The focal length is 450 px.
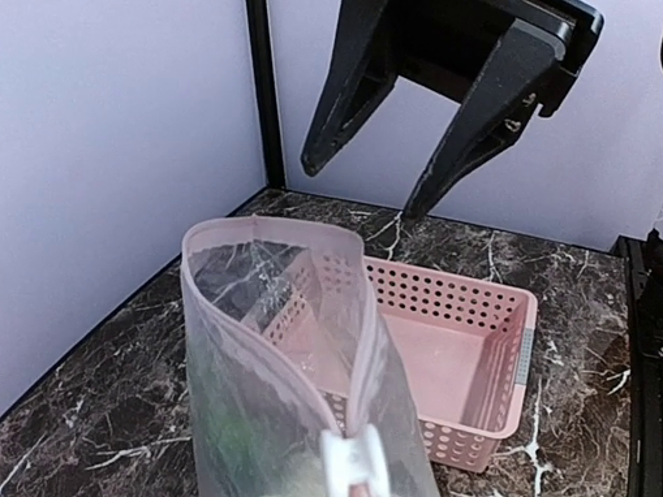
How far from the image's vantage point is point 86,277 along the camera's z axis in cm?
60.1

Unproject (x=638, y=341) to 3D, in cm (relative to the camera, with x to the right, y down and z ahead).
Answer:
(40.5, 11.9, 48.3)

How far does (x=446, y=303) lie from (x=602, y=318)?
9.36 inches

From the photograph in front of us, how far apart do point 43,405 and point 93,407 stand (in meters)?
0.082

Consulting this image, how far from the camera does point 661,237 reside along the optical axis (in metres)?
0.445

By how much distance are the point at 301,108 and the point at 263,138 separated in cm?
10.8

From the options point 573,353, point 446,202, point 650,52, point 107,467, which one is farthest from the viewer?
point 446,202

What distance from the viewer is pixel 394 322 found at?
1.873ft

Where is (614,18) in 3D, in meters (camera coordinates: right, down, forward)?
(0.440, -0.369, 0.542)

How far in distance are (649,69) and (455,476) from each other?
2.191 ft

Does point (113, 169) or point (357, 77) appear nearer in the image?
point (357, 77)

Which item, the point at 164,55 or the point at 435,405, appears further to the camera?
the point at 164,55

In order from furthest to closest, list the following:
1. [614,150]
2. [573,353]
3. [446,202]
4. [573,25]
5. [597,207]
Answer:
[446,202] > [597,207] > [614,150] > [573,353] > [573,25]

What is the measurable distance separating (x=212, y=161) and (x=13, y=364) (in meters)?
0.499

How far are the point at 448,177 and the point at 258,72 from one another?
815 mm

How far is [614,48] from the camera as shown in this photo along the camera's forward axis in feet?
1.860

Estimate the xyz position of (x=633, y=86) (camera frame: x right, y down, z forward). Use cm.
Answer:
(48.8, -27.1, 58.1)

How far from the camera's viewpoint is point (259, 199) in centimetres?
90.1

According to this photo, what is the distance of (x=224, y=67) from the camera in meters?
0.779

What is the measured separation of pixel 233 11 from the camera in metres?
0.759

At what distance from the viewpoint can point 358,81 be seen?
0.155 metres

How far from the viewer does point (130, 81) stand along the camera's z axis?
602mm

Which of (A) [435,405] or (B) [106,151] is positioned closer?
(A) [435,405]
